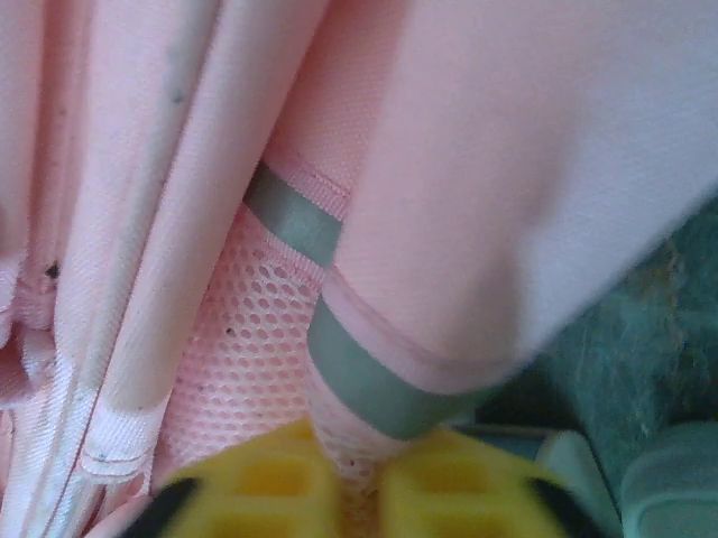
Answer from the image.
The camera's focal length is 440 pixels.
**Measure how far point x=339, y=432 and point x=258, y=495 are from each other. I need it in m.**
0.015 m.

**Estimate depth: point x=339, y=432. I need it in m.**
0.069 m.

**How much further away from here is point x=599, y=474 than point x=310, y=89 (m)?**
0.052 m.

**Looking at this photo, what's the depth of point x=642, y=332 (m)?**
0.105 m.

**camera to point x=357, y=346 distance pls
I need it in m.**
0.063 m.

**For this image, determine the depth of point x=260, y=481. I need it in m.**
0.066 m.

**Guess how far point x=258, y=495 is from the lens. I need it in m.**
0.062 m.

